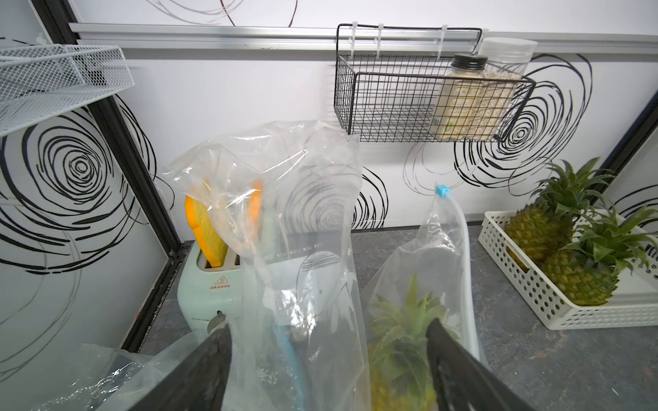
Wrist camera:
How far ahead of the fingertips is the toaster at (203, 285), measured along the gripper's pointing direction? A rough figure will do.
16 cm more.

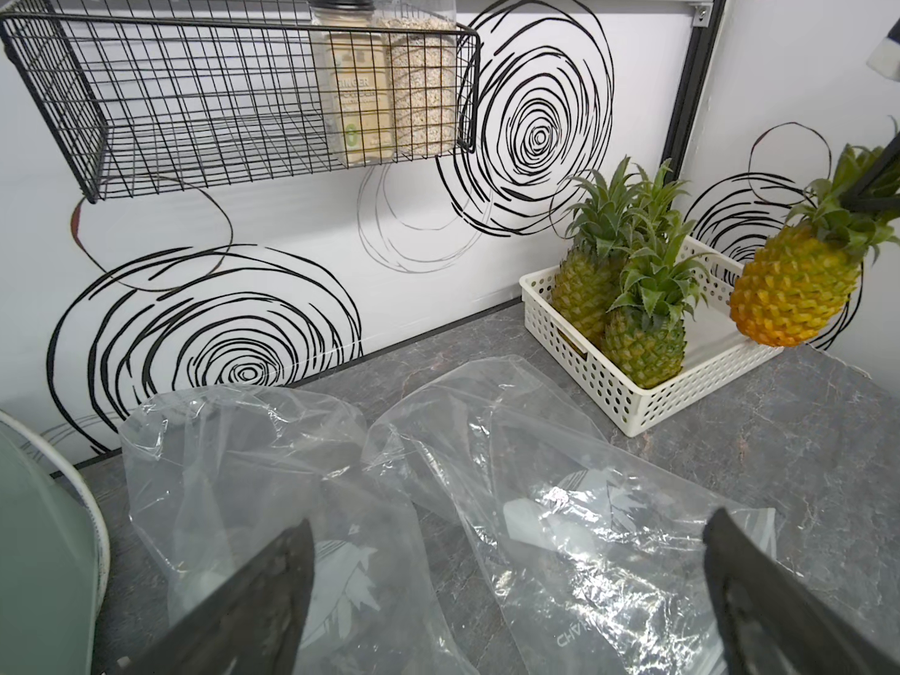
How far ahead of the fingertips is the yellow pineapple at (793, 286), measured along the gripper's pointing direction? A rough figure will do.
32 cm more.

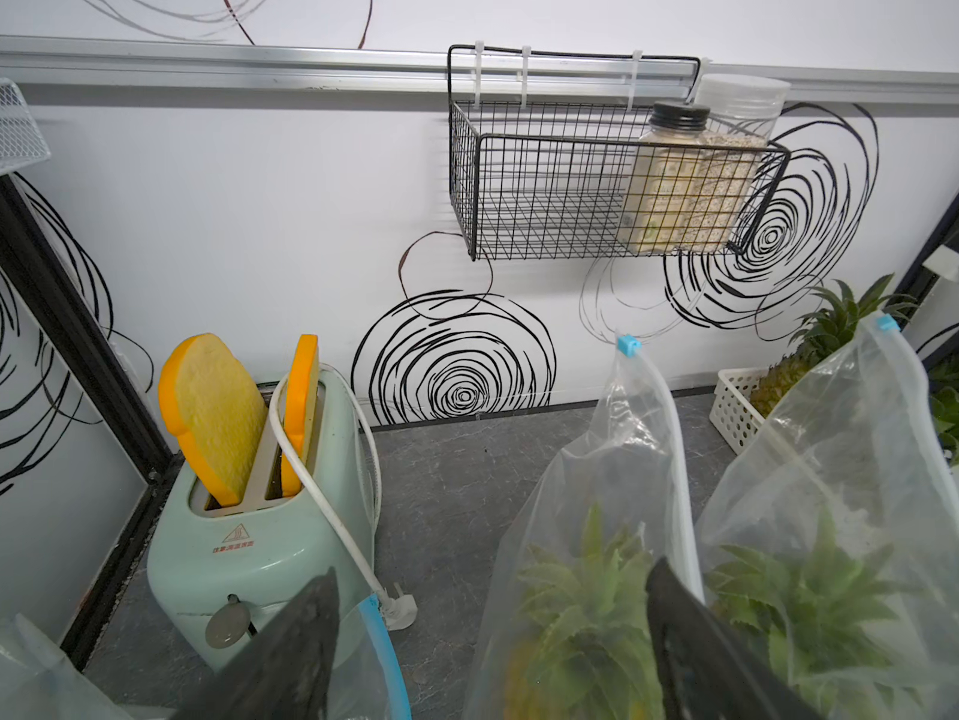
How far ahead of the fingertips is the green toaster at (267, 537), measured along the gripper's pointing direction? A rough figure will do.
13 cm more.

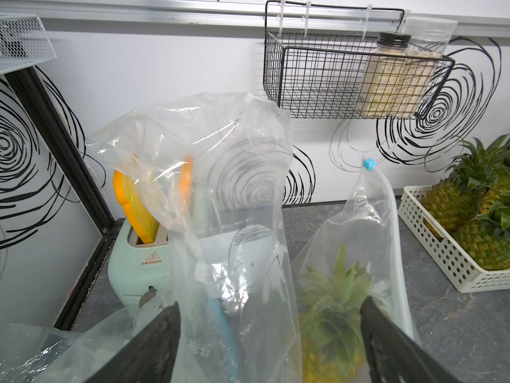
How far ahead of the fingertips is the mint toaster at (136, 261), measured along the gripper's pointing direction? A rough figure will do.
15 cm more.

